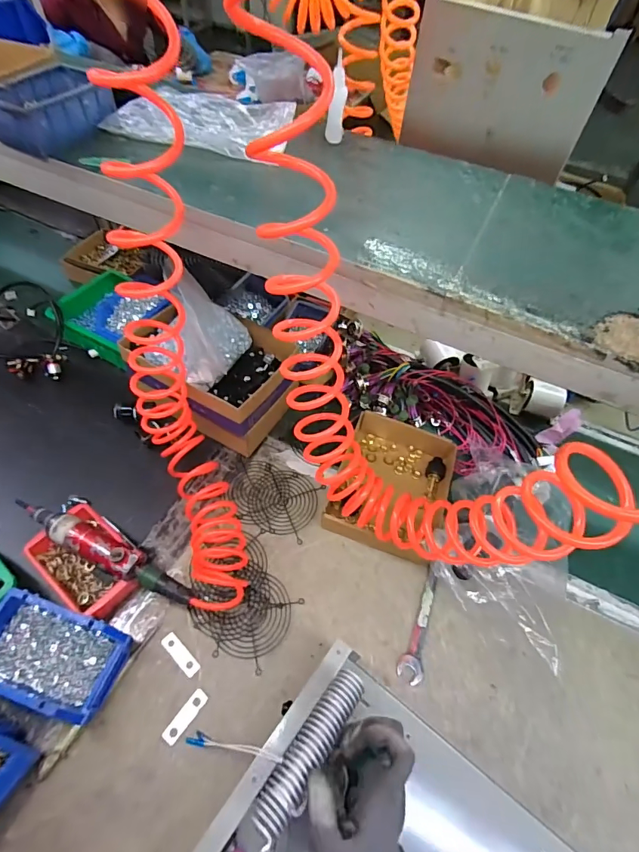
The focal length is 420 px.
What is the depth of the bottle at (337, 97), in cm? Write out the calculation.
Edge pixels: (342, 50), (329, 144)
Physical size: about 12.7 cm
Size in the image = sqrt((342 - 329)^2 + (144 - 50)^2) = 95 px
Distance from the camera = focal length * physical size / size in the image = 420 * 12.7 / 95 = 56.1 cm
